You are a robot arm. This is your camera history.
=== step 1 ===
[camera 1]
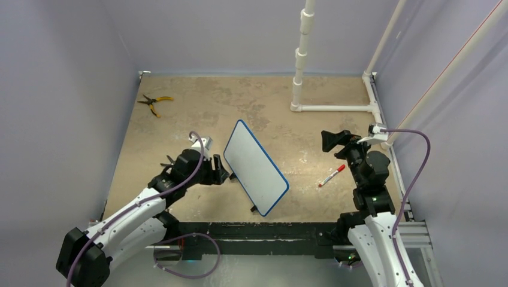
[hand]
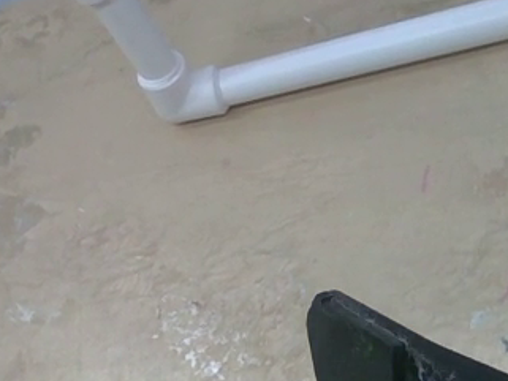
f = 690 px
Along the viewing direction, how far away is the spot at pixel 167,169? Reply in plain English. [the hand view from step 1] Estimated at 46.6 centimeters.
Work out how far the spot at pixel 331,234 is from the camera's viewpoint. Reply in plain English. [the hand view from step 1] About 40.2 centimeters from the camera.
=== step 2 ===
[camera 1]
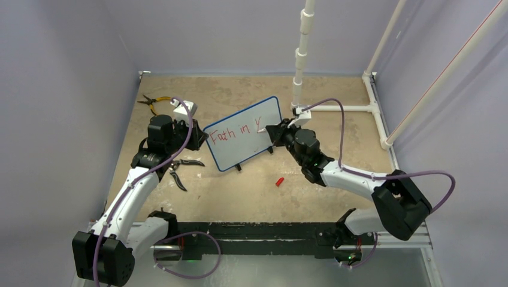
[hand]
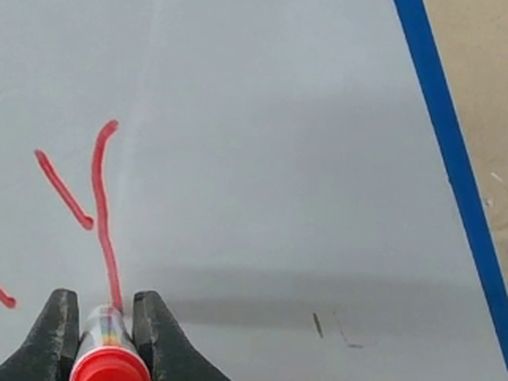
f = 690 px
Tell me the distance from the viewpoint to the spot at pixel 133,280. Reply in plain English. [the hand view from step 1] It's 42.3 centimeters away.
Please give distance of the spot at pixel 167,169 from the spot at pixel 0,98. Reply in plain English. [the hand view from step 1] That's roughly 19.9 centimeters.
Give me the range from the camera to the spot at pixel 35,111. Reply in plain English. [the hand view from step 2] The camera is 17.5 centimeters from the spot at pixel 35,111.
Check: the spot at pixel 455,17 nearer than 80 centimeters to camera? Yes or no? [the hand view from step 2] yes
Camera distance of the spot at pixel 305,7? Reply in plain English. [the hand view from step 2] The camera is 17.0 centimeters from the spot at pixel 305,7.
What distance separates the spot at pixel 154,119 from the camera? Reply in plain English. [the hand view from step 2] About 18.1 centimeters.
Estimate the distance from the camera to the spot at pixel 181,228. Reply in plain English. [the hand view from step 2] It's roughly 19.5 centimeters from the lens.
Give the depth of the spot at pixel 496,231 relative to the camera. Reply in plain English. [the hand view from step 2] It's about 30.3 centimeters away.
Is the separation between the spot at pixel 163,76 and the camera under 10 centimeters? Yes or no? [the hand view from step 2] no
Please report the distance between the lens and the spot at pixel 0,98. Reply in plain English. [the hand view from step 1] The spot at pixel 0,98 sits about 56.8 centimeters away.
